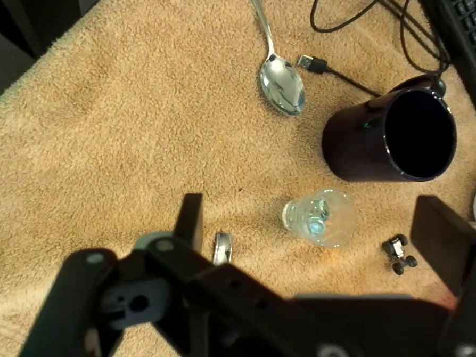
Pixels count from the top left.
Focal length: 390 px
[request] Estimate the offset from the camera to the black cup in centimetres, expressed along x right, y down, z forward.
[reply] (17.5, -1.9, 40.4)
